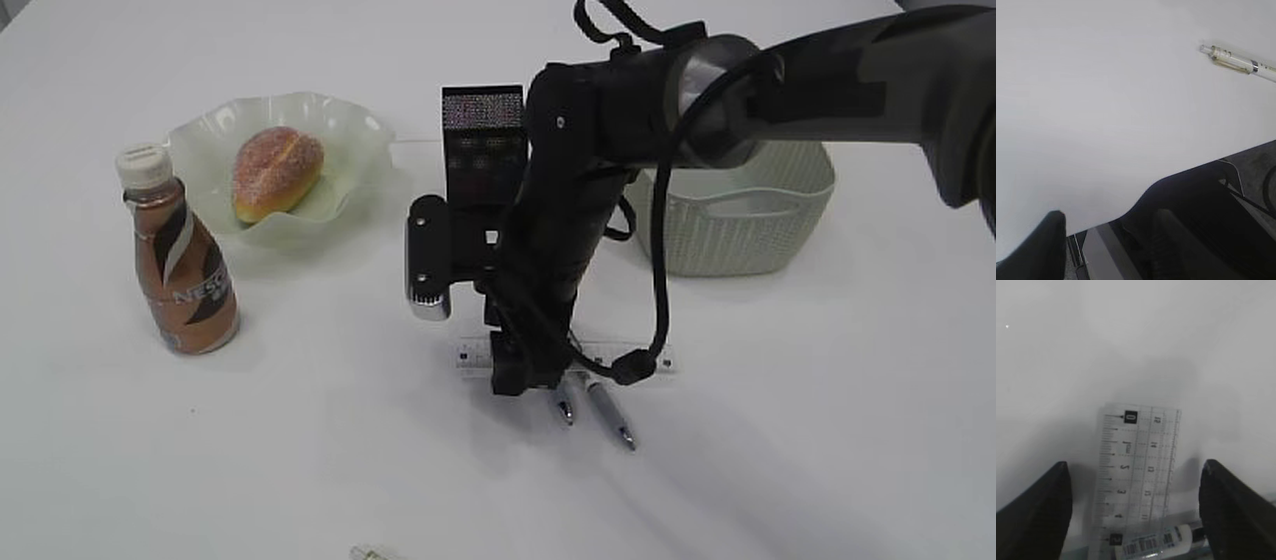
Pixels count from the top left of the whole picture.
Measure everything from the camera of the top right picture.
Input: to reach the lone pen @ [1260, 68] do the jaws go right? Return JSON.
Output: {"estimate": true}
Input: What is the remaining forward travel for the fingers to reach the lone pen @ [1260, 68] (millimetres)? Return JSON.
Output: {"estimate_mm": 250}
